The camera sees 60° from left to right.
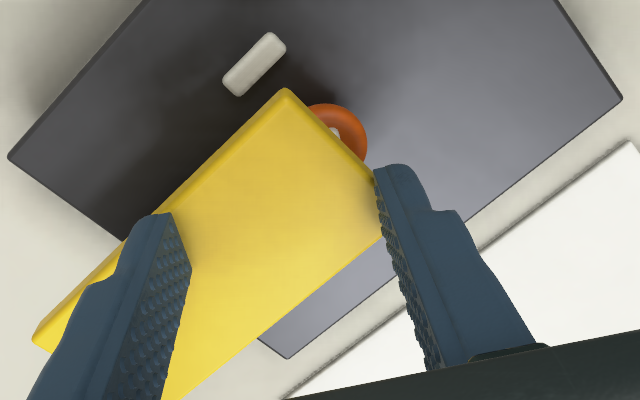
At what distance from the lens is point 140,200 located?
0.615 ft

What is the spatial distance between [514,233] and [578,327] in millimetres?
69

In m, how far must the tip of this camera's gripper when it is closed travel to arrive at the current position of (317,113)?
0.033

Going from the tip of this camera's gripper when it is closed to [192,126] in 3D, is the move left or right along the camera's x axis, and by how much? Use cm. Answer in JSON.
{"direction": "left", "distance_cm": 3.0}

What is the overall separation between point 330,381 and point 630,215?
15.6 cm

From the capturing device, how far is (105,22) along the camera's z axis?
7.37 inches

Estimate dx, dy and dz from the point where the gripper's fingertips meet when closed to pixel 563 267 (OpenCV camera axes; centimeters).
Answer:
(12.1, 2.5, 9.5)

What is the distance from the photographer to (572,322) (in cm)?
26.4

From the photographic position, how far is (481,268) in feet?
0.327

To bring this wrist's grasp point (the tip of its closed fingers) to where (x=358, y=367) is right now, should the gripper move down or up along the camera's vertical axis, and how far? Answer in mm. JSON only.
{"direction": "down", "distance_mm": 75}

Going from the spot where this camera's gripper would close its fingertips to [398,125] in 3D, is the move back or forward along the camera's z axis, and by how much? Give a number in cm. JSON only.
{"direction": "forward", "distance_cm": 2.9}

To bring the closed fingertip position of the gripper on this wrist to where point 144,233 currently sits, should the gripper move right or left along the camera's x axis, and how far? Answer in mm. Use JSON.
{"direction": "left", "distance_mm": 33}

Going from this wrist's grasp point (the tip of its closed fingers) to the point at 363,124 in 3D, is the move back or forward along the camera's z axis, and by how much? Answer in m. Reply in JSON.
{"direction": "forward", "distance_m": 0.028}

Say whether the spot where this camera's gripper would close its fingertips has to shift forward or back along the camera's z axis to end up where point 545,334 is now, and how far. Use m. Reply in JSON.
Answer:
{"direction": "forward", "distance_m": 0.114}

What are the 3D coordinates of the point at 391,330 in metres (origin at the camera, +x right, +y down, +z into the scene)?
(0.033, 0.061, 0.257)

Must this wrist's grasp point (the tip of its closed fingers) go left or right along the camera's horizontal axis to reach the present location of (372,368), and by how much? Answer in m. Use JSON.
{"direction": "right", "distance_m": 0.037}

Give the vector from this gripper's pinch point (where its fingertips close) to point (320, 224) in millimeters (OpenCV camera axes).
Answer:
(11, 1, 2)

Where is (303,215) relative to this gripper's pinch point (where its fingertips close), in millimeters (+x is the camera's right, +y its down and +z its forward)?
(7, -1, 0)

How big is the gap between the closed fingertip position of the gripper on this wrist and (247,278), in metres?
0.022
